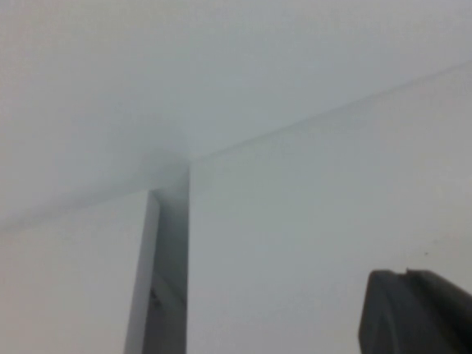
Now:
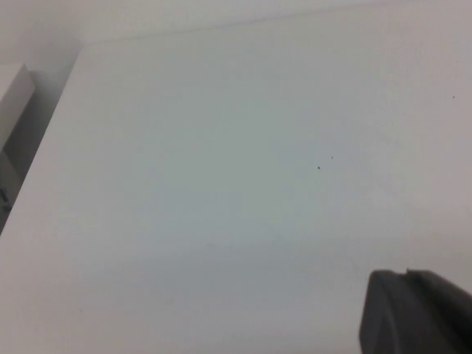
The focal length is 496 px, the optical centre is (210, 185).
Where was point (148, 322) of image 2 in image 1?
out of view
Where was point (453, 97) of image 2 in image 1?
out of view
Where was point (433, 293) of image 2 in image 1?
on the gripper
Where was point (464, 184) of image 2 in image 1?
out of view
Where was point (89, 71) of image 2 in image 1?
[205, 188]
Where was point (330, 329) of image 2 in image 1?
out of view
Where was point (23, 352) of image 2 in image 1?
out of view
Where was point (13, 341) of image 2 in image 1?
out of view
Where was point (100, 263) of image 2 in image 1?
out of view
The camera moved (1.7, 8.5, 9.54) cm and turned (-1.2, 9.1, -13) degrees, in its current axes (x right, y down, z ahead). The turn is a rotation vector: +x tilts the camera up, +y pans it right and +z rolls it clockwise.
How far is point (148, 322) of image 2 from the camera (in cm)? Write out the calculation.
In image 1: out of view, so can't triangulate
Depth by eye: about 23.9 cm
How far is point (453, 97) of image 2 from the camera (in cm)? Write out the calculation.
In image 1: out of view, so can't triangulate
Depth by eye: about 35.3 cm
